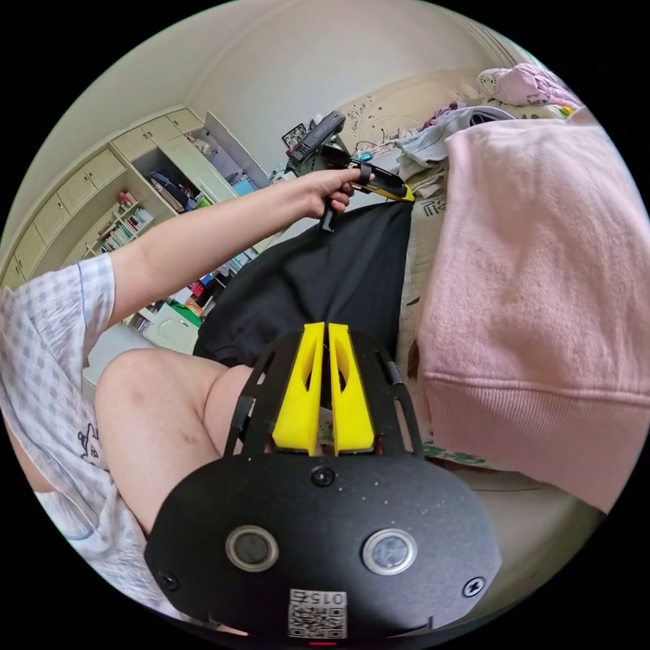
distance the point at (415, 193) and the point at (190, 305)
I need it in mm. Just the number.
2885
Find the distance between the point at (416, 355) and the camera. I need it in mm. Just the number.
178
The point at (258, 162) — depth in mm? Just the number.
2203
